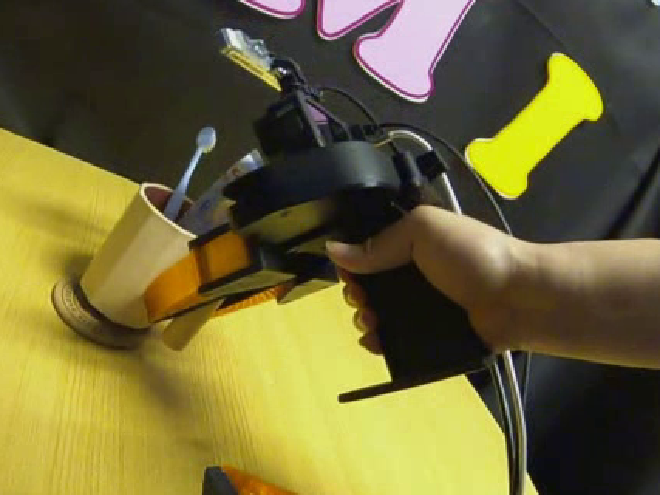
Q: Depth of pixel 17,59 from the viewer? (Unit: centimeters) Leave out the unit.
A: 49.0
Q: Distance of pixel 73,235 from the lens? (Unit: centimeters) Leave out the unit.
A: 44.8
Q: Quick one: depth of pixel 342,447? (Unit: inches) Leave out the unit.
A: 17.4
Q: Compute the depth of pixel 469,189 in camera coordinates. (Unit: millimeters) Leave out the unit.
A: 852
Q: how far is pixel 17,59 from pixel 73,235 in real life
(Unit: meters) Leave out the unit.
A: 0.291
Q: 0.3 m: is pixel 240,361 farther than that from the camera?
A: yes
